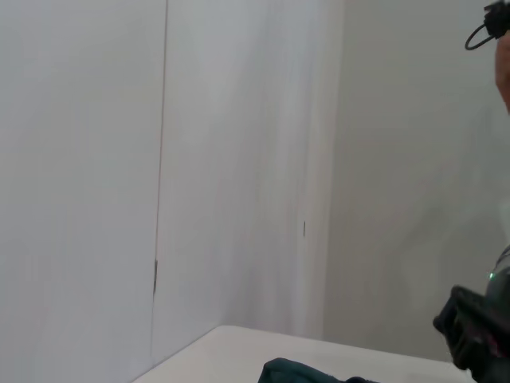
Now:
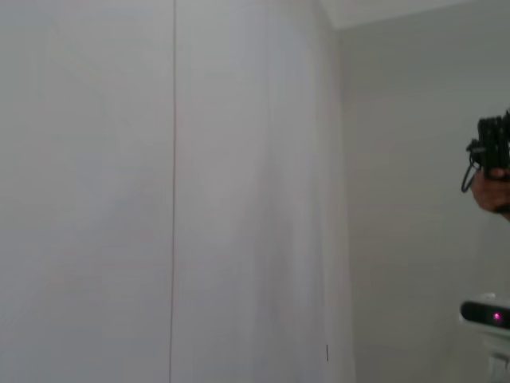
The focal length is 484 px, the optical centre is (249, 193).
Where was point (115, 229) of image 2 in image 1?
[103, 84]
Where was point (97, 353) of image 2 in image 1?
[85, 208]
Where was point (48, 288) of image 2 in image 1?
[33, 138]
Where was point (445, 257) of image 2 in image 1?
[429, 148]
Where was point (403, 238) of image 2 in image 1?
[391, 126]
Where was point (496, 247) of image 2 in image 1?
[481, 142]
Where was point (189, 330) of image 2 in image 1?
[176, 196]
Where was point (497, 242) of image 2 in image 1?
[483, 136]
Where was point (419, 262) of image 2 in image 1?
[403, 152]
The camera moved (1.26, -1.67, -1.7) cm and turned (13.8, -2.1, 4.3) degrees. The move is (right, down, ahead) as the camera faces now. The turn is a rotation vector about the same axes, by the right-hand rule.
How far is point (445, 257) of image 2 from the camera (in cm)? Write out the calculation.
In image 1: (429, 148)
Lens distortion: small
Without the rotation = (429, 148) rotated by (-13.8, 2.1, -4.3) degrees = (451, 251)
Disparity in x = 451 - 445 = 6 px, too small to triangulate
Depth by eye ≈ 151.2 cm
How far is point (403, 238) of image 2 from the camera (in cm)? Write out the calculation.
In image 1: (391, 126)
Lens distortion: small
Without the rotation = (391, 126) rotated by (-13.8, 2.1, -4.3) degrees = (408, 232)
Disparity in y = 232 - 238 = -6 px, too small to triangulate
Depth by eye ≈ 157.1 cm
